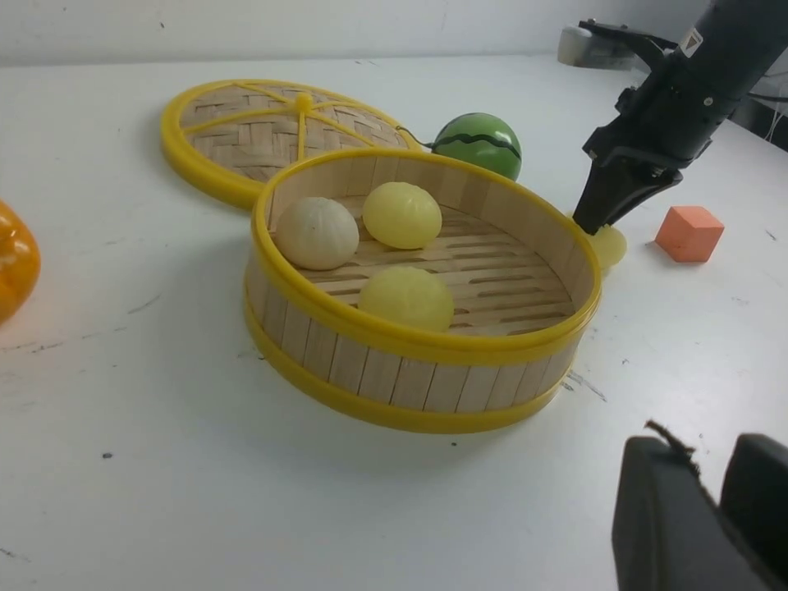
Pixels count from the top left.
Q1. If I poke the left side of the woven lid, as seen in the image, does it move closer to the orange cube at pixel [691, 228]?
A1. yes

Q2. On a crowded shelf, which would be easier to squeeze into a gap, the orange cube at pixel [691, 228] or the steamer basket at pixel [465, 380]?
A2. the orange cube

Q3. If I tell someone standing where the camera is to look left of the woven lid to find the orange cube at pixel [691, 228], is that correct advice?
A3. no

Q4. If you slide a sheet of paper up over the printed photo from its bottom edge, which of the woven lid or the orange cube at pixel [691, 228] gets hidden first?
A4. the orange cube

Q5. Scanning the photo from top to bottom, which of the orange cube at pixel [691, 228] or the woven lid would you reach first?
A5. the woven lid

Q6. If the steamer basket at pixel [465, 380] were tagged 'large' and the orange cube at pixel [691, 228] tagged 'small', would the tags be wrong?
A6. no

